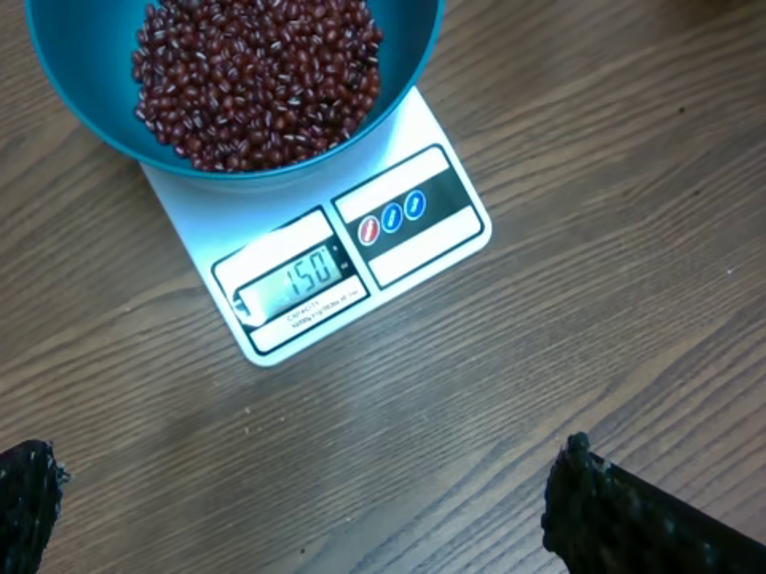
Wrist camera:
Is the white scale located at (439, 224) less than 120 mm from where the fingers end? no
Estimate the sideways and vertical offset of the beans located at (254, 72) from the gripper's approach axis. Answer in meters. left 0.027 m, up 0.056 m
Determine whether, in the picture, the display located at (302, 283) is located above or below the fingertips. above
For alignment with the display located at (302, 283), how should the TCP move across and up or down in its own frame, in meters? left 0.005 m, down 0.047 m
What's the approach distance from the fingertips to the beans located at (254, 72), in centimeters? 20.0 cm
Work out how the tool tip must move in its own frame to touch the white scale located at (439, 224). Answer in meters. right 0.070 m, down 0.020 m, forward 0.197 m
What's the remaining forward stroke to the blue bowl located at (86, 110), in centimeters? 14.3 cm
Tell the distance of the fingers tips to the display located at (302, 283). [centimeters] 18.5 cm
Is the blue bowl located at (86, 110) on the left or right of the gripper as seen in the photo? left
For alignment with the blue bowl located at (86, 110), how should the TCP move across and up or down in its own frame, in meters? left 0.088 m, up 0.045 m
